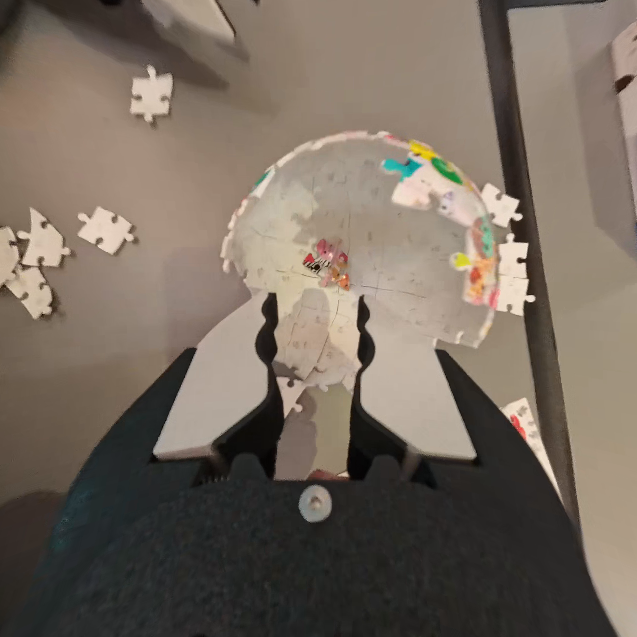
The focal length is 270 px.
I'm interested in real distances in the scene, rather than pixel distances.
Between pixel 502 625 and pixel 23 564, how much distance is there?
312mm

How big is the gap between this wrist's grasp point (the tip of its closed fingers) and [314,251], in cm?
3.2

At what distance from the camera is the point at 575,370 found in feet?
0.73

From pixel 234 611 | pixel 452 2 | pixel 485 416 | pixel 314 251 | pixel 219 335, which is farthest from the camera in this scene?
pixel 452 2

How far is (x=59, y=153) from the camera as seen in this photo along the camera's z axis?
0.642ft

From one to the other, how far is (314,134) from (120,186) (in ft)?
0.50

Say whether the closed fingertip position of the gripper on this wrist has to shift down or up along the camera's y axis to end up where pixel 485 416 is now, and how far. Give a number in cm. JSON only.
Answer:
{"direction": "down", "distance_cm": 3.6}

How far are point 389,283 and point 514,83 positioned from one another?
0.23 meters

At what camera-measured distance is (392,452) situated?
66mm

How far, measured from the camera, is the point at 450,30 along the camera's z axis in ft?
0.71

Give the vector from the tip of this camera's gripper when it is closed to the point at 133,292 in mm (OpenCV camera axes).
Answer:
(-137, -9, 56)

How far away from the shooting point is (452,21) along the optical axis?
0.714 feet

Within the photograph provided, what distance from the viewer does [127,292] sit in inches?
7.81

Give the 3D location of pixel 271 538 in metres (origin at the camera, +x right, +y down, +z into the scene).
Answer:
(-0.008, 0.037, 0.045)

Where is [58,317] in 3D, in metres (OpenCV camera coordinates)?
(-0.189, -0.001, 0.194)

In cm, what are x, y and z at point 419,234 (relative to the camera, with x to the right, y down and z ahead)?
(4.0, -3.3, 10.5)

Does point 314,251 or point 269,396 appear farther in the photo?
point 314,251

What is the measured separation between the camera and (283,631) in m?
0.04

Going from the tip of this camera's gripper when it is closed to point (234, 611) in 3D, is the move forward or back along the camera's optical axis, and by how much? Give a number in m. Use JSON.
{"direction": "back", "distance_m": 0.105}

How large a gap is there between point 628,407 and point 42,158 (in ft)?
1.64

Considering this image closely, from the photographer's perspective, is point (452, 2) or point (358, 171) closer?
point (358, 171)

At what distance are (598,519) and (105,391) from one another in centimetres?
40.4

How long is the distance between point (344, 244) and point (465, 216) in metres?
0.07

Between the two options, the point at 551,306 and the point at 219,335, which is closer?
the point at 219,335

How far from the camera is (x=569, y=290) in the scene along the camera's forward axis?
0.22 meters

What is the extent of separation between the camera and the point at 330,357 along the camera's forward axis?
0.554 feet

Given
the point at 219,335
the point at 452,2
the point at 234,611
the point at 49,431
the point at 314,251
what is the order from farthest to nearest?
the point at 452,2, the point at 49,431, the point at 314,251, the point at 219,335, the point at 234,611
